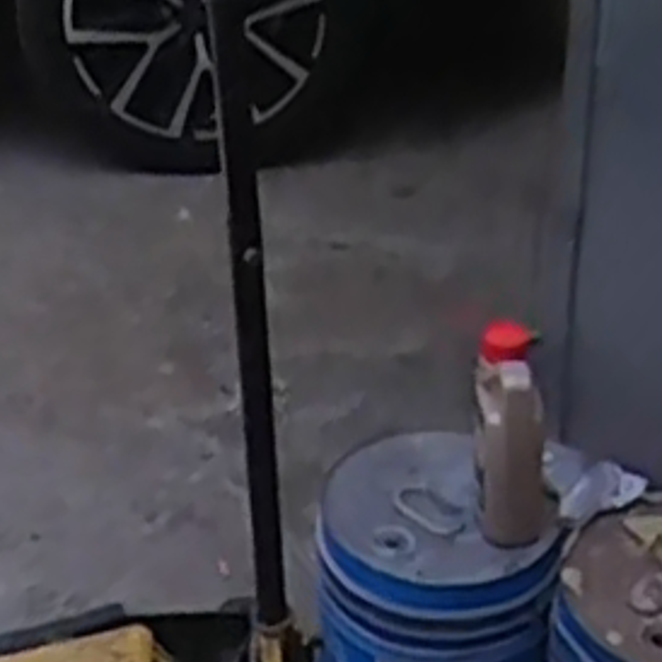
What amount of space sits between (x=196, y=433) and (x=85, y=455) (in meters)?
0.20

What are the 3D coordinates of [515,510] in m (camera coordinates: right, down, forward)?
(0.202, 0.197, 1.578)

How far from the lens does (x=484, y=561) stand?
1589mm

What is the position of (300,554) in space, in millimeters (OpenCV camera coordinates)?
(-41, 301, 1924)

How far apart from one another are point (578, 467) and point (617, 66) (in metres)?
0.49

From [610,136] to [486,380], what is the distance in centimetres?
29.9

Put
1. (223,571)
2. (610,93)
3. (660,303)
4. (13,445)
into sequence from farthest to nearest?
(13,445)
(223,571)
(660,303)
(610,93)

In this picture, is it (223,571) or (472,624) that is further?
(223,571)

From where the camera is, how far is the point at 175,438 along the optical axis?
2.29m

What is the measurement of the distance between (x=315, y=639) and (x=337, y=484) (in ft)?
0.64

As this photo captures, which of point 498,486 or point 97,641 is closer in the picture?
point 498,486

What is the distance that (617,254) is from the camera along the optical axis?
1497 mm

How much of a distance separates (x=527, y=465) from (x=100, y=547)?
798 mm

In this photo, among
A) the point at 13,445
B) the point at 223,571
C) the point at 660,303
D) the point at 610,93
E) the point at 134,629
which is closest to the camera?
the point at 610,93

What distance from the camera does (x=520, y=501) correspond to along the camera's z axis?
1.57m

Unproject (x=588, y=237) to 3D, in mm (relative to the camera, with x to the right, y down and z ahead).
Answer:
(272, -99, 1511)

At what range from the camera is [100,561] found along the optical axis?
6.842 ft

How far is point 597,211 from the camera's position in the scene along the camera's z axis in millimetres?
1474

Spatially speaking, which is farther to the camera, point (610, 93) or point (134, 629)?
point (134, 629)

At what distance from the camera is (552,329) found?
5.381 feet

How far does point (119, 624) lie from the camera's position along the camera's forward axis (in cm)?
181.0

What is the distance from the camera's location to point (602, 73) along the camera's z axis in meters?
1.36

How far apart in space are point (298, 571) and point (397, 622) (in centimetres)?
33.7
